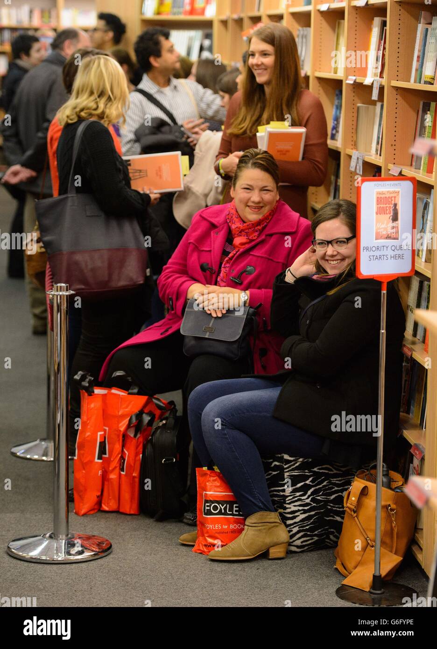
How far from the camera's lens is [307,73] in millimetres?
4961

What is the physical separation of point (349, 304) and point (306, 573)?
0.91 meters

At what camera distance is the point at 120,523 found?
11.0 ft

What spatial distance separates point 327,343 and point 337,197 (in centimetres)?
186

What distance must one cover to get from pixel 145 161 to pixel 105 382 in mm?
1215

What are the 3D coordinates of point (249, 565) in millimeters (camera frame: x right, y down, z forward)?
(104, 819, 2994)

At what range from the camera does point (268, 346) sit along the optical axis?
340 cm

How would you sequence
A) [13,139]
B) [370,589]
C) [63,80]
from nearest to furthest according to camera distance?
[370,589] → [63,80] → [13,139]

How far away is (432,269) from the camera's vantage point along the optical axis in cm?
277

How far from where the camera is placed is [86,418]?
136 inches

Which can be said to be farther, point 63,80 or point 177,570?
point 63,80

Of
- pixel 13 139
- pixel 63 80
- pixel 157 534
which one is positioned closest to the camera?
pixel 157 534

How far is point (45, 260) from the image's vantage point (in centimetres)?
436

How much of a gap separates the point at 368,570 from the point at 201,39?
23.3ft

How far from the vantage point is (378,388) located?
2848 mm

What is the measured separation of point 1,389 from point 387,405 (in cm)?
280

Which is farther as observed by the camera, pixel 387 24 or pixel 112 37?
pixel 112 37

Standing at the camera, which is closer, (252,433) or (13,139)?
(252,433)

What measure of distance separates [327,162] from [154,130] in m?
1.17

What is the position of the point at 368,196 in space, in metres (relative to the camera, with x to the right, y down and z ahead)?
(0.44, -0.38, 2.60)

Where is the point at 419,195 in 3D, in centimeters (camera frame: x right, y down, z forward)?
(73, -47, 322)

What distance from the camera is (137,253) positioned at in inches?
152

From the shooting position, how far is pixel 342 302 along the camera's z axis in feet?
9.49
